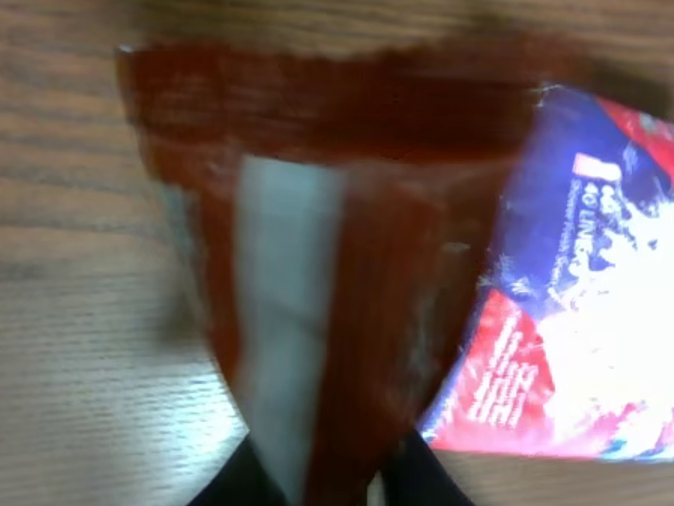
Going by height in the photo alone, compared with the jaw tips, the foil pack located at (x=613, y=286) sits higher.
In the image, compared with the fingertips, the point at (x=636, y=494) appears lower.
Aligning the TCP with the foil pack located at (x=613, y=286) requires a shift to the right.
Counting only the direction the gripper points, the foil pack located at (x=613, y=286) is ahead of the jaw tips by 6.4 cm.
